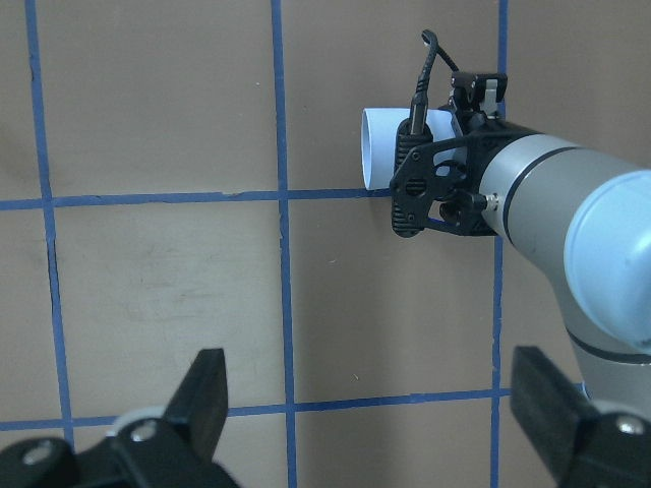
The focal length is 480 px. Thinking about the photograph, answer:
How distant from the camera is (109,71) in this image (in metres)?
0.477

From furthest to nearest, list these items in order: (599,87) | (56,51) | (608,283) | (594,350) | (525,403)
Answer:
(599,87) → (56,51) → (594,350) → (608,283) → (525,403)

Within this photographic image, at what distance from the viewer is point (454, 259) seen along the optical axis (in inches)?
21.03

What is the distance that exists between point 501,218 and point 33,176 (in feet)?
1.489

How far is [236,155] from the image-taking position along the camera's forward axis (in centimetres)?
49.9

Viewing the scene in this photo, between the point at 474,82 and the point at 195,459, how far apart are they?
1.180 ft

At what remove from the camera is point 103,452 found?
99 mm

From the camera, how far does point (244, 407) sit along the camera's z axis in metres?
0.533

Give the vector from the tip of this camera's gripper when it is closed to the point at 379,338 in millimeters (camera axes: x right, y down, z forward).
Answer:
(41, 70, 378)

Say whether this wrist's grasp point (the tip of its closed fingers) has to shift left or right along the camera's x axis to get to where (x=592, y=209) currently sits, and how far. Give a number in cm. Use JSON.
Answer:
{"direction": "right", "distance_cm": 10.9}

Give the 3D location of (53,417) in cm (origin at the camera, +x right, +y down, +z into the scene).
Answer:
(-30.4, 19.0, 51.5)

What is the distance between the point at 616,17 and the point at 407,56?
23.7cm

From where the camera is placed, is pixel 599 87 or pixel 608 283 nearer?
pixel 608 283

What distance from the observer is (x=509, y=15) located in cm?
50.6

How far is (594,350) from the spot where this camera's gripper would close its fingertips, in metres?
0.163

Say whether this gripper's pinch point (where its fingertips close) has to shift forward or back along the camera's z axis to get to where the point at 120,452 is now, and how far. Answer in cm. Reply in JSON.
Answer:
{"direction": "back", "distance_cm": 6.7}

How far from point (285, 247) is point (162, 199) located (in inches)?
5.42

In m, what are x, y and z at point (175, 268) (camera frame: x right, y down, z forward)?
(-0.169, 0.028, 0.508)

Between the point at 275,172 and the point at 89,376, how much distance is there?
11.76 inches

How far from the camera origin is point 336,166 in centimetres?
51.0

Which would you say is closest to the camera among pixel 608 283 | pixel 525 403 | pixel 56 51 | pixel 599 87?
pixel 525 403

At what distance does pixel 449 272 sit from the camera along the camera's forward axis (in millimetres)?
536

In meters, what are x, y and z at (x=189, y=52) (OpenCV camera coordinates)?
(-0.146, -0.193, 0.482)

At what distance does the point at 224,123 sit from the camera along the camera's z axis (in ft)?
1.619

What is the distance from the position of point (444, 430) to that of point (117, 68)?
533mm

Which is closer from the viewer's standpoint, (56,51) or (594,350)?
(594,350)

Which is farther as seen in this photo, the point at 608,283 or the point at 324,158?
the point at 324,158
